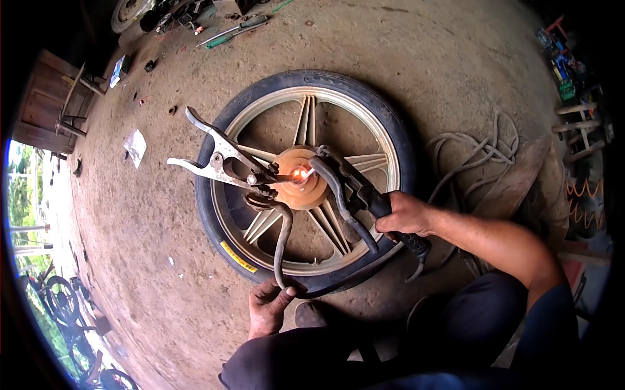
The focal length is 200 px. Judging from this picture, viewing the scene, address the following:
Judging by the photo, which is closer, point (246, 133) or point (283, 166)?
point (283, 166)

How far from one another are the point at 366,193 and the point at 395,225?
0.233ft

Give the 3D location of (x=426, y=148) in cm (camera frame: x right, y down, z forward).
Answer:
(31.6, -12.0, 49.9)

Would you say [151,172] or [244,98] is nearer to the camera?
[244,98]

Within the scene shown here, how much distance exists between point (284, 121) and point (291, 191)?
0.22m

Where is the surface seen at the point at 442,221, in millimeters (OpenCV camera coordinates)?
(207, 50, 275)

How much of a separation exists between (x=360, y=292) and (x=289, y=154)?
0.42 metres

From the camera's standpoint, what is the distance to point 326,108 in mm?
528

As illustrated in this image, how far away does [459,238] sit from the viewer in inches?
10.17

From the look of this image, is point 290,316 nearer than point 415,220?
No

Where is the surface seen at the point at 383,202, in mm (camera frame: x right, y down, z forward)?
(118, 20, 330)

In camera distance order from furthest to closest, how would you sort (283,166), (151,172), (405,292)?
(151,172) > (405,292) > (283,166)

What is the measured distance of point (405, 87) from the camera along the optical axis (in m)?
0.52

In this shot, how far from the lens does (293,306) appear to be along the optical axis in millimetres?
509

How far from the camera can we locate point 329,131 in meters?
0.53

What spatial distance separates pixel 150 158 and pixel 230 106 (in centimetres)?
42.9

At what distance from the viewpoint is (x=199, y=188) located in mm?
466

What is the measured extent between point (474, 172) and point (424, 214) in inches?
16.10

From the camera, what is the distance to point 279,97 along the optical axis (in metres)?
0.49

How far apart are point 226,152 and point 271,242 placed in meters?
0.34

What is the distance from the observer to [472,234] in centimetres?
23.8

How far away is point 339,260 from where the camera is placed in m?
0.46

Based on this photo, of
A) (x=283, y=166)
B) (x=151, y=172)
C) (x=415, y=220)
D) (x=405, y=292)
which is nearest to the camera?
(x=415, y=220)
